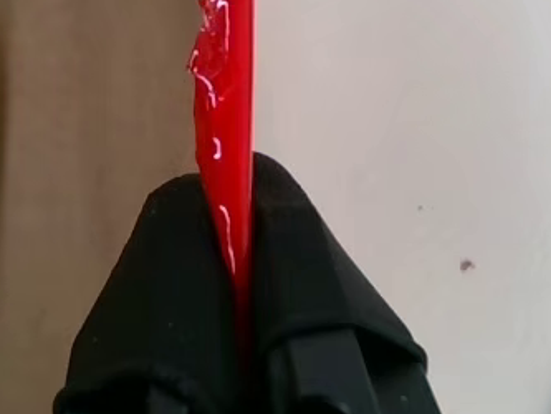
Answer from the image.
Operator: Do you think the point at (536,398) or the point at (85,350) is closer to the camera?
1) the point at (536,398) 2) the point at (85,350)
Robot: 2
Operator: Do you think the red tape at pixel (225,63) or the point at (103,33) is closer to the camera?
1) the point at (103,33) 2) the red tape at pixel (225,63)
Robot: 2
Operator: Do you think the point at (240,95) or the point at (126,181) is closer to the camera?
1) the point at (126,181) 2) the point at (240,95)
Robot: 2
